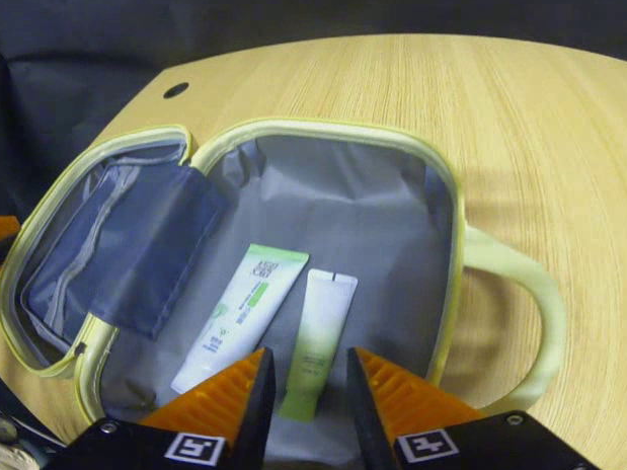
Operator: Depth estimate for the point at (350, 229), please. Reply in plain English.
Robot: 0.258 m or so.
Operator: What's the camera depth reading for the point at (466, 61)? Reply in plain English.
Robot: It's roughly 0.358 m from the lens.
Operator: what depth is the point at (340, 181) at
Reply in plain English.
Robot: About 0.266 m from the camera.
